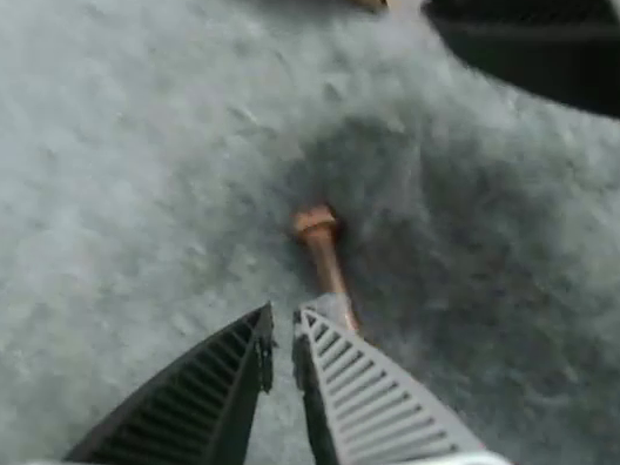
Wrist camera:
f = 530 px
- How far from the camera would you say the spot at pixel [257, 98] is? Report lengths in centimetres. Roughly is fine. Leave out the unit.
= 24
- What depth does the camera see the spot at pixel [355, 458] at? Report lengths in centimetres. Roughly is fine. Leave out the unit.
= 8
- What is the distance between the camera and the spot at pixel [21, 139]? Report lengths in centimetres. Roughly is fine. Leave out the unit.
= 27
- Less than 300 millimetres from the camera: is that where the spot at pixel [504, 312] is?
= Yes
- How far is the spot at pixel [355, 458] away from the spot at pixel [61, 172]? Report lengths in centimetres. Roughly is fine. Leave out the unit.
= 23
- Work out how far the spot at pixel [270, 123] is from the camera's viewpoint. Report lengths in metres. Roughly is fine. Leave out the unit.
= 0.23
